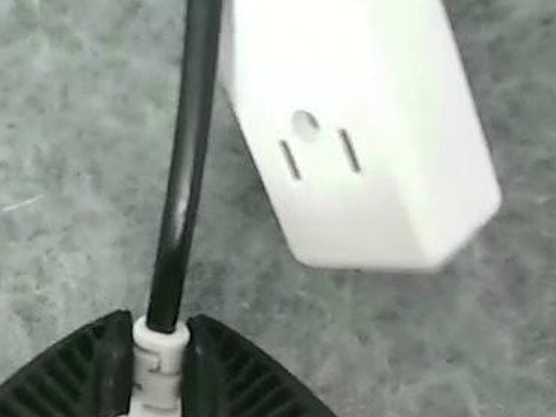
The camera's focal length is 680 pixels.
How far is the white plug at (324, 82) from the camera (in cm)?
10.1
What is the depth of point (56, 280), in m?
0.133
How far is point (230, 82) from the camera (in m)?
0.111
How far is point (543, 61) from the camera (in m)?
0.121
